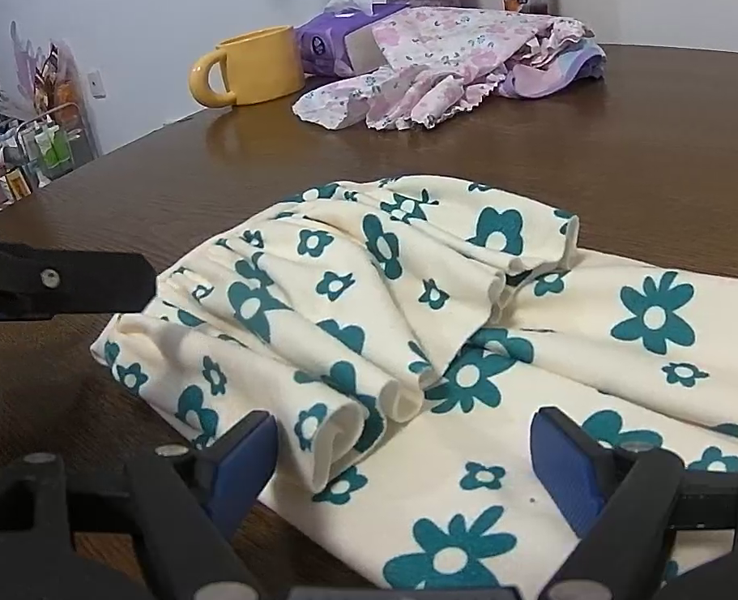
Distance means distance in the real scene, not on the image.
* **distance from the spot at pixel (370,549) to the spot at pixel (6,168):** 2180 mm
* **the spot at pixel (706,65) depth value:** 525 mm
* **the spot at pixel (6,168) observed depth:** 1823 mm
